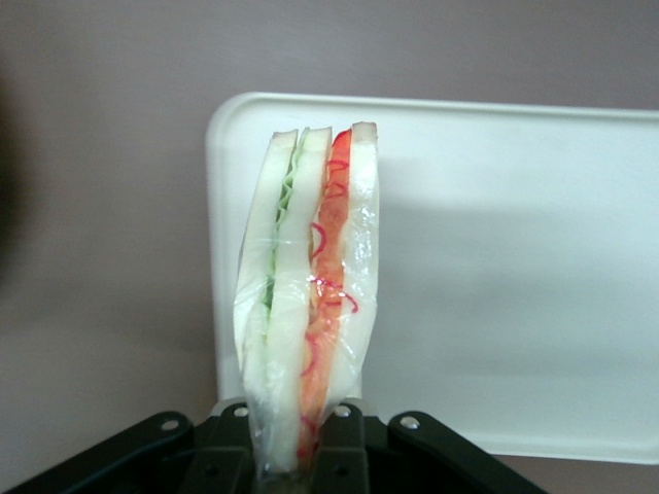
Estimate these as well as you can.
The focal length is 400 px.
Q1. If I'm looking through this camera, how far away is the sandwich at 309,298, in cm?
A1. About 12.5 centimeters

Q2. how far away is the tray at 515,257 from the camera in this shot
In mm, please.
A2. About 285 millimeters

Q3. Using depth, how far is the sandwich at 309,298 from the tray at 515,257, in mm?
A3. About 212 millimeters

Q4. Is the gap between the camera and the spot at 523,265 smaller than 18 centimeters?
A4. No

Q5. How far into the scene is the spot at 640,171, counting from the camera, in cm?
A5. About 26.5 centimeters

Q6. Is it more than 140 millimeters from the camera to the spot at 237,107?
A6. Yes

